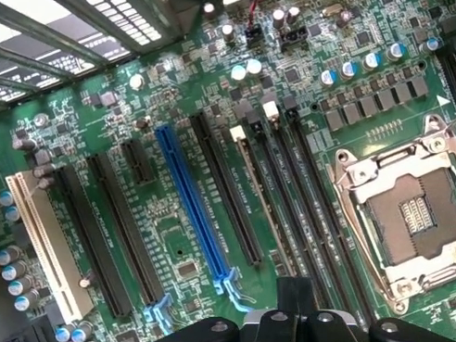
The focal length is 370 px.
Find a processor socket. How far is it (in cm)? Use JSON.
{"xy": [416, 224], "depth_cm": 21.1}
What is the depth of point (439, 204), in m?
0.209
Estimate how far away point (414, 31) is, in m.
0.208
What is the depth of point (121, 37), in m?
0.173
